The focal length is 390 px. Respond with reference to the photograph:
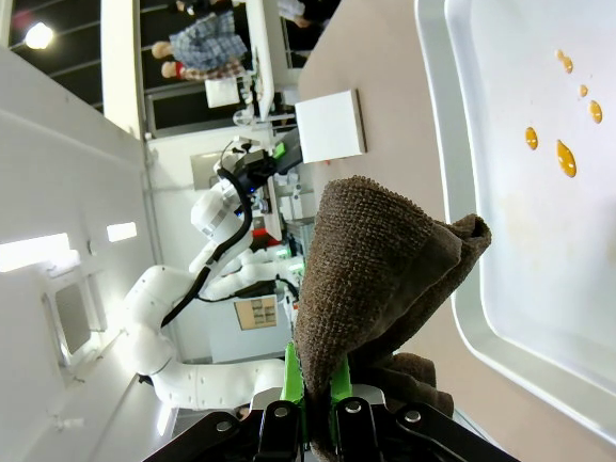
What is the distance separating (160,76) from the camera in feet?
18.368

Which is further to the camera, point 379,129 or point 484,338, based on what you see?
point 379,129

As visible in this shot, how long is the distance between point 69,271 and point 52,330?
63.7 cm

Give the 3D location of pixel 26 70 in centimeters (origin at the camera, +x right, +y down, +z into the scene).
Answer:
(-220.6, -129.6, 231.1)

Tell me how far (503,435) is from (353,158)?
20.39 inches

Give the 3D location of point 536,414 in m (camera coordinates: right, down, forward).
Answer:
(0.201, 0.157, 0.272)

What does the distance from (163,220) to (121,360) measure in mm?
2709

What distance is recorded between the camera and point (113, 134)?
4636mm

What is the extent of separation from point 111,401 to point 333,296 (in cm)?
363.3

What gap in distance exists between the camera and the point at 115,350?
338.4 cm

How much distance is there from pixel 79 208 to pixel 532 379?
12.510ft

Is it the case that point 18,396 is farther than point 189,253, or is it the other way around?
point 189,253

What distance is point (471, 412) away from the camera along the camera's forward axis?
38.8 centimetres

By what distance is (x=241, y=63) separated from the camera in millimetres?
4007

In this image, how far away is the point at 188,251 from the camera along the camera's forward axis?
576.8 cm

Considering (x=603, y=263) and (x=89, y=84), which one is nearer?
(x=603, y=263)

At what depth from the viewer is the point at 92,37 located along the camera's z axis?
185.86 inches

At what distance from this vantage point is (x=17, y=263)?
203.1 cm

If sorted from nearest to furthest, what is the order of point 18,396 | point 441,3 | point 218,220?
point 441,3 → point 218,220 → point 18,396

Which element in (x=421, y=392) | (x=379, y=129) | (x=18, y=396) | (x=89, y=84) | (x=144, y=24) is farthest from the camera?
(x=144, y=24)

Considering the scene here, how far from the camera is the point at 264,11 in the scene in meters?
1.687

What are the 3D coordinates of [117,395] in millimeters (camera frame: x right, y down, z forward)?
(-1775, 1518, 3108)

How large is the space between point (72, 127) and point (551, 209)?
4040 mm
